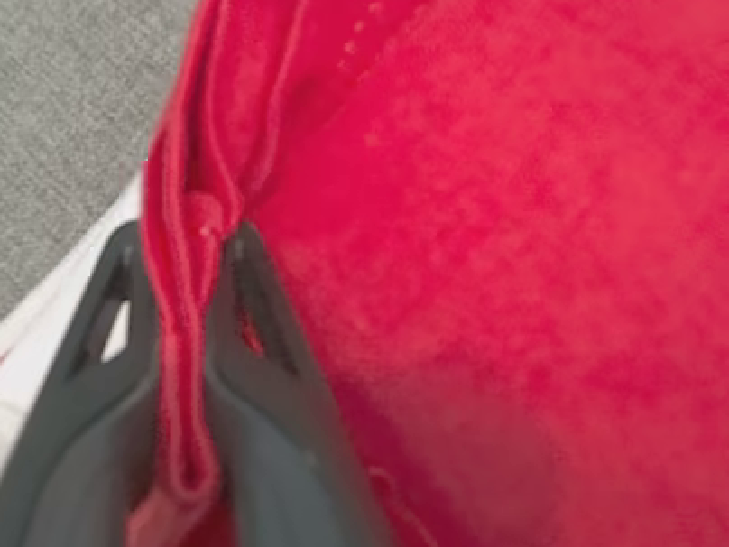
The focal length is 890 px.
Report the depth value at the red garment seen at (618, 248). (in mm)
127mm
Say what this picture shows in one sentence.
A close-up of a dark two-fingered gripper holding a fold of red cloth, with a grey textured surface and something white visible at the left.
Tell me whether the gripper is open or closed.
The gripper is closed on a fold of fabric.
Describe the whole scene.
Two dark gripper fingers pinch a folded edge of bright red fabric, which spreads across most of the view. Stitching is visible near the top of the fabric. A grey textured surface shows in the upper left, with something white below it at the left edge.
